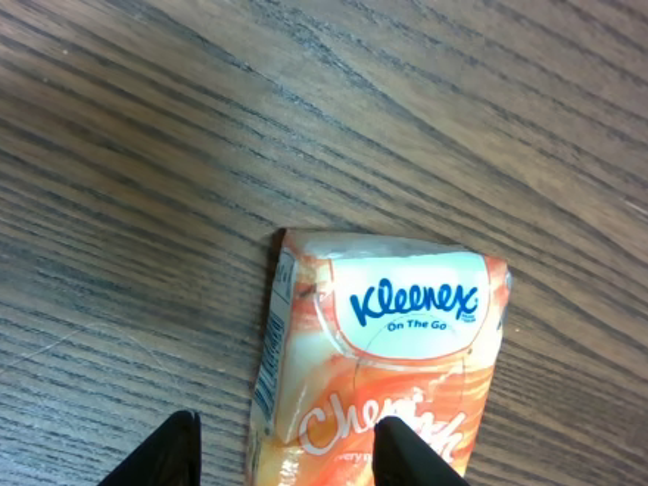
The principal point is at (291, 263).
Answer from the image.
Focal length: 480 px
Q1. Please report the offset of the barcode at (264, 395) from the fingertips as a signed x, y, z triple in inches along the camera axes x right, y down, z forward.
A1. (-0.3, -0.1, 1.0)

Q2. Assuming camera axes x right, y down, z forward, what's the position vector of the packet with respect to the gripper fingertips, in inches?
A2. (0.8, -0.7, 0.6)

